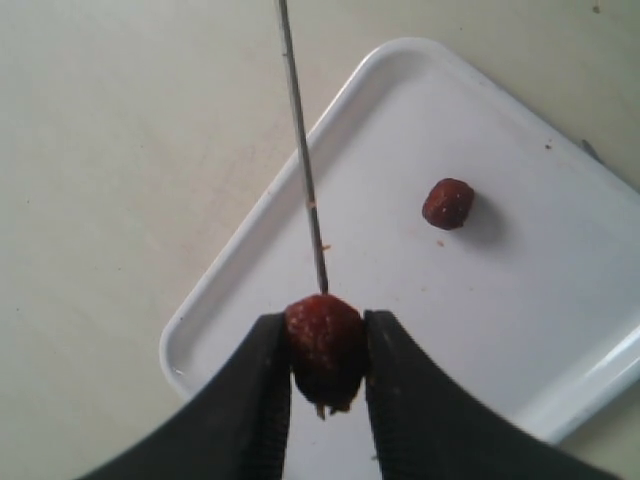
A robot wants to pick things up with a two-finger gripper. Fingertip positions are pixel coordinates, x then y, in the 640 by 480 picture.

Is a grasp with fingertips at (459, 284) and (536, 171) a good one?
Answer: No

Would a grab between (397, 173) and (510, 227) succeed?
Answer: Yes

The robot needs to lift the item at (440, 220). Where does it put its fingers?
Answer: [[417, 172], [484, 234]]

